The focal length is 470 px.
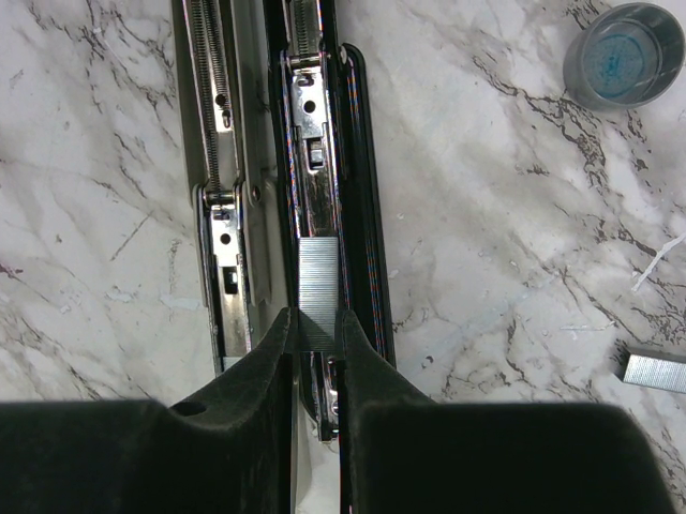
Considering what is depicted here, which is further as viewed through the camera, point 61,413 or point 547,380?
point 547,380

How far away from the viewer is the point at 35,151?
20.4 cm

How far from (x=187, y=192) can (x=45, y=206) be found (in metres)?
0.070

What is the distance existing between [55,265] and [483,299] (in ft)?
0.632

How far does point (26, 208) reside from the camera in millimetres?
210

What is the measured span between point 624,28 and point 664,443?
162 mm

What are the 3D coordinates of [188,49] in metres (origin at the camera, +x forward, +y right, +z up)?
(0.163, -0.055, 0.073)

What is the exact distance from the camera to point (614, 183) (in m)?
0.173

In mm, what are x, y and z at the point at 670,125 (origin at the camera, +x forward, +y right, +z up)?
(167, 118, 47)

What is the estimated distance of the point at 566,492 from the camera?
30 mm

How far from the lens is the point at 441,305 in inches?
7.51

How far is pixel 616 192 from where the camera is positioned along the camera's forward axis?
173 millimetres

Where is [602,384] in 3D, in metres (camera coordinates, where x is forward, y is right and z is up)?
(0.187, 0.105, -0.052)

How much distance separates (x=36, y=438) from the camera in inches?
1.26

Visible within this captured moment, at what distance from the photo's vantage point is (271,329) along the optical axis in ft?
0.392

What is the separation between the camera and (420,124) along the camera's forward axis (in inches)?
7.03

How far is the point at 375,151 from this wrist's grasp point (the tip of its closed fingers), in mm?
72

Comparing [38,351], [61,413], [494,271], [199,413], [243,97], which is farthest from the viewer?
[38,351]

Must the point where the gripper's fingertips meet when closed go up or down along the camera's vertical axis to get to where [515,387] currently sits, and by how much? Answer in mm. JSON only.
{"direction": "down", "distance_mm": 34}

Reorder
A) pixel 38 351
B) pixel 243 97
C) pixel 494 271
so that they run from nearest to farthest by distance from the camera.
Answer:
pixel 243 97
pixel 494 271
pixel 38 351

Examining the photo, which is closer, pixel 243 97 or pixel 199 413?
pixel 199 413

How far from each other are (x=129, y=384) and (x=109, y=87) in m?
0.135

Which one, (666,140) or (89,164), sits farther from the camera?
(89,164)

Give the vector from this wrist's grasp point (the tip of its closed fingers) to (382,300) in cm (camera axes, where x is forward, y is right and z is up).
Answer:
(2.9, 2.1, 0.3)

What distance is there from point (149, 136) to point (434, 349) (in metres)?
0.150

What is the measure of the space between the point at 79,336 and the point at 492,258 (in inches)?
7.53

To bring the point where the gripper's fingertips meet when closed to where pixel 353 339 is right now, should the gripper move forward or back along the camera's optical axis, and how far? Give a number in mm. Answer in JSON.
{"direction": "back", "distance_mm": 37}
